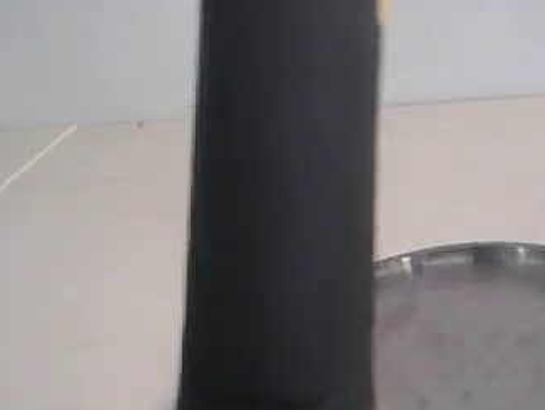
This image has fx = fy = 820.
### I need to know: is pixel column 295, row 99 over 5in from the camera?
No

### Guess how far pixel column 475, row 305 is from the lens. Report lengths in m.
0.418m

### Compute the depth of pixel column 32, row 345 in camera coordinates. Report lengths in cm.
59.7cm

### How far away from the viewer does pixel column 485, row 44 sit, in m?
0.574m

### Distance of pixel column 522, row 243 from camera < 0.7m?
Yes

